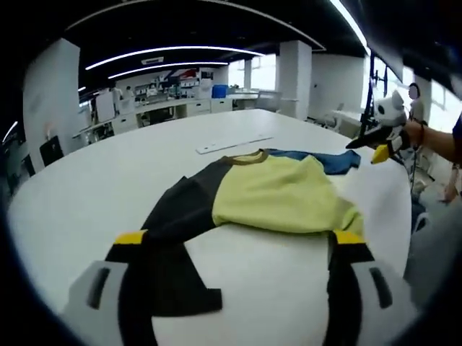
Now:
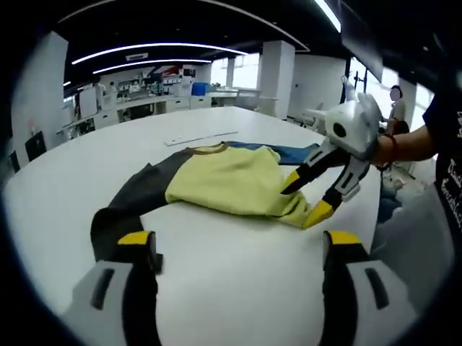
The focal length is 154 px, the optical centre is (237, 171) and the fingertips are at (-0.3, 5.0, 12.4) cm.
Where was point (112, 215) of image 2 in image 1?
[149, 242]
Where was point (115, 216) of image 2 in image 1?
[154, 243]
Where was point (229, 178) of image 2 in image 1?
[277, 192]
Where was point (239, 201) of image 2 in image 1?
[293, 219]
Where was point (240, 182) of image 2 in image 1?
[290, 196]
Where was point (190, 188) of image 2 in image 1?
[237, 206]
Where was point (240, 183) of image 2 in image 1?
[290, 198]
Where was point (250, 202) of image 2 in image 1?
[305, 220]
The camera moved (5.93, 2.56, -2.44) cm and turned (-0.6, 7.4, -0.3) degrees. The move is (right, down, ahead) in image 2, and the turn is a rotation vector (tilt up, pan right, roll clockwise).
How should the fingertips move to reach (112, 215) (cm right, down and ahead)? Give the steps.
In image 1: (149, 242)
Lens distortion: large, but it mostly cancels out here
Without the rotation = (149, 242) rotated by (0.6, -7.4, 0.3) degrees = (120, 246)
Disparity in y = 246 - 215 = 31 px
Pixels from centre = 246 - 171 = 75 px
Depth = (focal length · move down - pixels from centre · move ahead) / disparity = (154 · 2.56 - 75 · (-2.44)) / 31 = (394.24 - (-183)) / 31 = 577.24 / 31 = 18.6 cm
Right of the camera ≈ -21.1 cm
Down from the camera ≈ 7.5 cm
From the fingertips = (right, down, depth) - fingertips = (-21.1, 7.5, 18.6) - (-0.3, 5.0, 12.4) = (-20.8, 2.5, 6.2) cm
Between the fingers? no
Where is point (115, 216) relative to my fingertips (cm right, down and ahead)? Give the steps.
In image 1: (154, 243)
Lens distortion: large, but it mostly cancels out here
Without the rotation = (154, 243) rotated by (0.6, -7.4, 0.3) degrees = (126, 246)
Disparity in y = 246 - 216 = 30 px
Pixels from centre = 246 - 171 = 75 px
Depth = (focal length · move down - pixels from centre · move ahead) / disparity = (154 · 2.56 - 75 · (-2.44)) / 30 = (394.24 - (-183)) / 30 = 577.24 / 30 = 19.2 cm
Right of the camera ≈ -20.7 cm
Down from the camera ≈ 7.7 cm
From the fingertips = (right, down, depth) - fingertips = (-20.7, 7.7, 19.2) - (-0.3, 5.0, 12.4) = (-20.4, 2.7, 6.8) cm
Between the fingers? no
